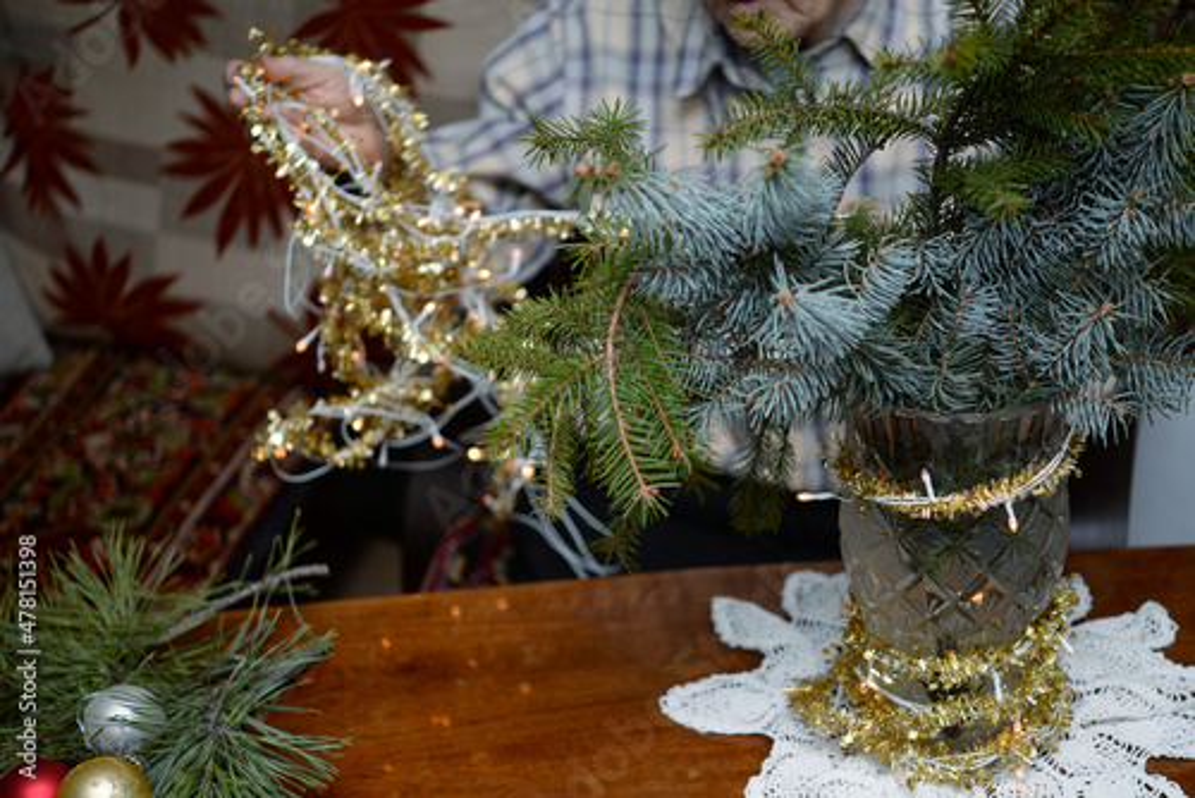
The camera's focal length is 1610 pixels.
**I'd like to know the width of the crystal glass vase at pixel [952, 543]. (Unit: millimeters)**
Around 152 mm, I'd say.

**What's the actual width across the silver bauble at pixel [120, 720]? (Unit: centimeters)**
Best guess: 5.8 cm.

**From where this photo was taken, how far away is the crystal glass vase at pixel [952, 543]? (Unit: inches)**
Depth: 43.0 in.

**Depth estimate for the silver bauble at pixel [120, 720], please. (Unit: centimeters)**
115.0 cm.

